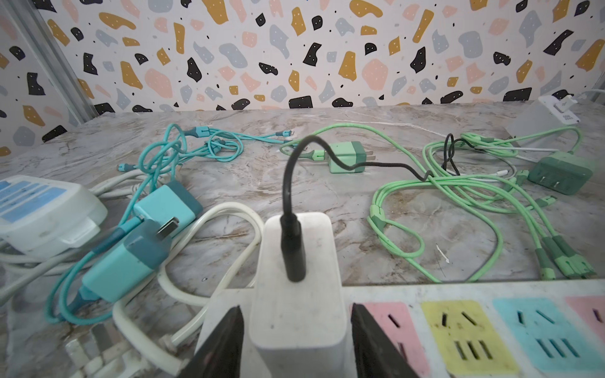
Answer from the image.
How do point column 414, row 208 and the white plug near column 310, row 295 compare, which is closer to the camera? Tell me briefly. The closer one is the white plug near column 310, row 295.
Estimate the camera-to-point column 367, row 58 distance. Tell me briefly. Its depth is about 46.2 cm.
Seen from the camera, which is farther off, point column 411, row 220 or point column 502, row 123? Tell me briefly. Point column 502, row 123 is further.
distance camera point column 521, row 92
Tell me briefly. I'd estimate 48.6 cm.
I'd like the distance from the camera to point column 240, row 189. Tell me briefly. Roughly 26.5 cm.
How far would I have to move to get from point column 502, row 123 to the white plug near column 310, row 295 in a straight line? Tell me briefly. approx 51.8 cm
